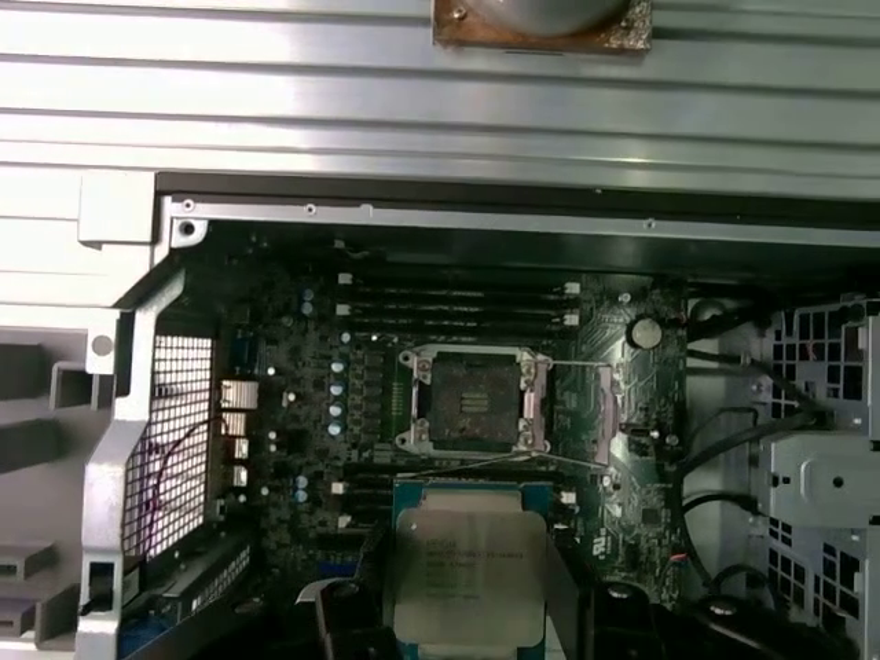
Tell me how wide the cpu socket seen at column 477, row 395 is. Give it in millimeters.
about 86 mm
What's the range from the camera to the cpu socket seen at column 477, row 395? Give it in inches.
about 14.4 in
